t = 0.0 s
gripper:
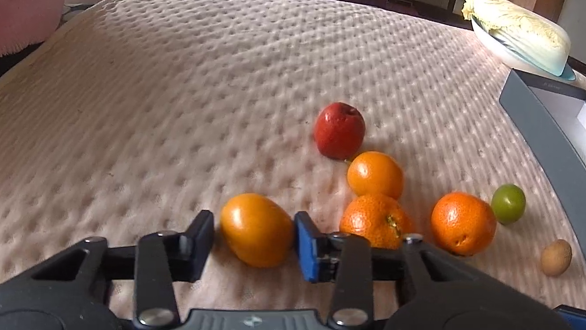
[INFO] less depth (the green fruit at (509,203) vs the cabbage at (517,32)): green fruit
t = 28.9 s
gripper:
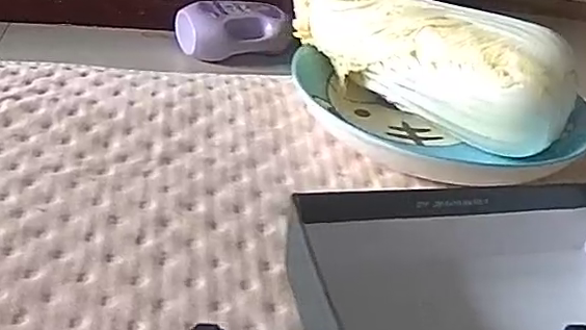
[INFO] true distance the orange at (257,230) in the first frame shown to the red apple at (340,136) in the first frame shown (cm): 9.2
